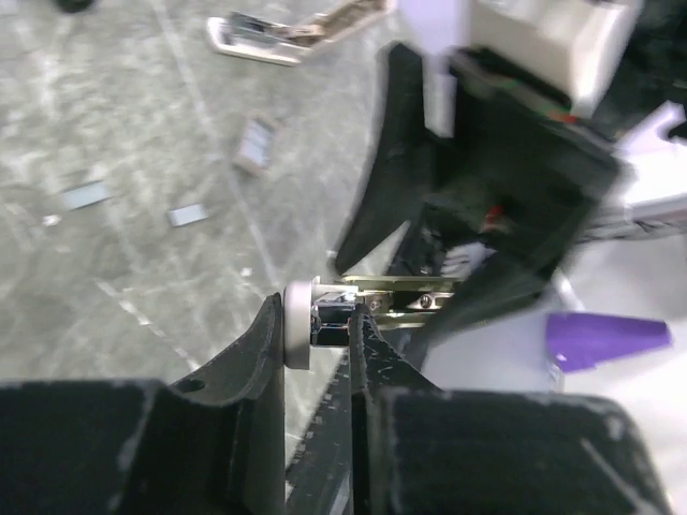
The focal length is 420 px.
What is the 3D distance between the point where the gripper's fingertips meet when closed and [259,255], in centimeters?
22.7

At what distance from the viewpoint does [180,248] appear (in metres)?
0.314

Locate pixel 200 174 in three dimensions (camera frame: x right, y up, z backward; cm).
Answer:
(-11.4, 6.9, -33.6)

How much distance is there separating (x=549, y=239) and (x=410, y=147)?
7.4cm

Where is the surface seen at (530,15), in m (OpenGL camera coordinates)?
(0.058, 0.075, -0.127)

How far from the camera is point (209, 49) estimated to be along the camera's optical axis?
363 millimetres

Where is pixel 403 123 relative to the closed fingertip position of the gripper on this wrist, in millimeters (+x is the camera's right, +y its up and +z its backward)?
(32, 77, -33)

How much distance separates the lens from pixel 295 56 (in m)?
0.420

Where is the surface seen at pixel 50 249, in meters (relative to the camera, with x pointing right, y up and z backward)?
(-0.176, 0.007, -0.252)

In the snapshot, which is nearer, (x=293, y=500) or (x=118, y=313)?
(x=293, y=500)

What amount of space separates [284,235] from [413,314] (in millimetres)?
189

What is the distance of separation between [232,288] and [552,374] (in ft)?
2.492

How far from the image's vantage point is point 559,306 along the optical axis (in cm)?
93.4

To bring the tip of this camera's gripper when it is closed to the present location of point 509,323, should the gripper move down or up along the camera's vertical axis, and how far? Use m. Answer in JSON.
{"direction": "down", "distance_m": 0.093}

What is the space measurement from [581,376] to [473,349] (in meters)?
0.472

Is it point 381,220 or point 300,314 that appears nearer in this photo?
point 300,314

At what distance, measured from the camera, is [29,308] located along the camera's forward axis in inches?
9.43

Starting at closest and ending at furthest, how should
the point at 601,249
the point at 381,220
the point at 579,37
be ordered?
the point at 579,37, the point at 381,220, the point at 601,249

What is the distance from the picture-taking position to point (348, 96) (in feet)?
1.645

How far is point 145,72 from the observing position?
12.45 inches

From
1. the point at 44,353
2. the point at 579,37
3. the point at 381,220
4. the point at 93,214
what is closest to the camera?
the point at 579,37

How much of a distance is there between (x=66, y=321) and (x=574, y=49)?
0.287 m

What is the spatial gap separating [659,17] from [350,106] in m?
0.365

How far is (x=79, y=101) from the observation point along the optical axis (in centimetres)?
27.9

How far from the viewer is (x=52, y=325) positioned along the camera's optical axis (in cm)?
24.6

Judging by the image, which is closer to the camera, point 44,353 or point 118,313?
point 44,353

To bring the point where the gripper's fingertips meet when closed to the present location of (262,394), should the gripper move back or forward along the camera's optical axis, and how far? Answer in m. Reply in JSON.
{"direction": "back", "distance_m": 0.077}
